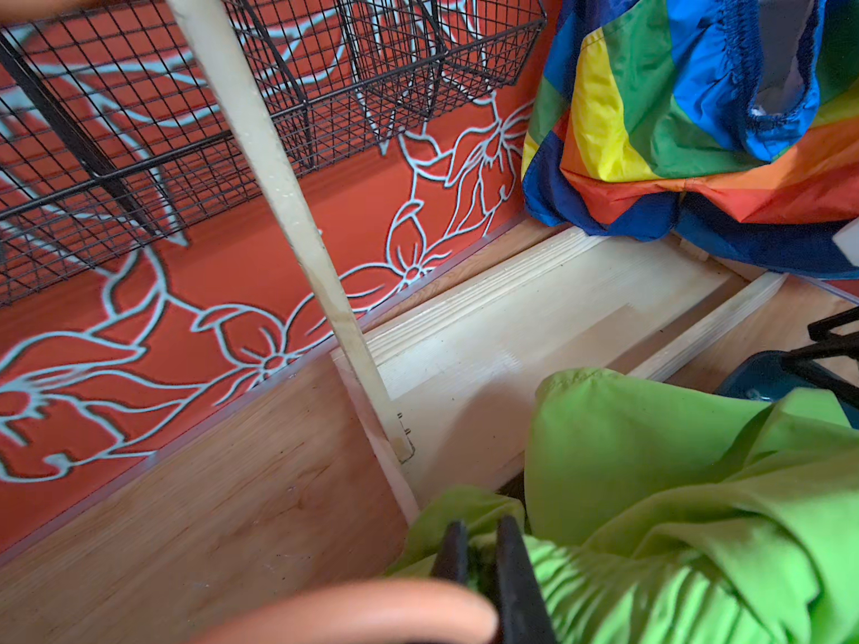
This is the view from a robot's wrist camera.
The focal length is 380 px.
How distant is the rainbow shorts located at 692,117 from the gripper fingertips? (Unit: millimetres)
437 millimetres.
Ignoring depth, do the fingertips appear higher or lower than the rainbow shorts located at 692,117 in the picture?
Lower.
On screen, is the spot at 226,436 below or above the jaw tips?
Above.
